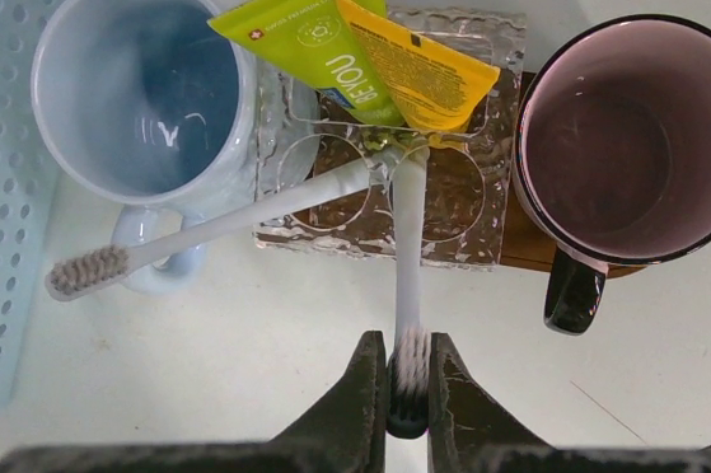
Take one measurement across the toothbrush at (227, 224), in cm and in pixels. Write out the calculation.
Real size ≈ 11.4 cm
Edge pixels: (46, 288), (369, 176)
Size in the image = √((369 − 46)² + (288 − 176)²) = 342 px
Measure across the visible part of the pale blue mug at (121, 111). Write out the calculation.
Real size ≈ 9.2 cm
Edge pixels: (44, 138), (254, 66)
Size in the image = √((254 − 44)² + (138 − 66)²) = 222 px
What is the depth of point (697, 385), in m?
0.314
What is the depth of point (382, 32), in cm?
14.4
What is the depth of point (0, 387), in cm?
34.2
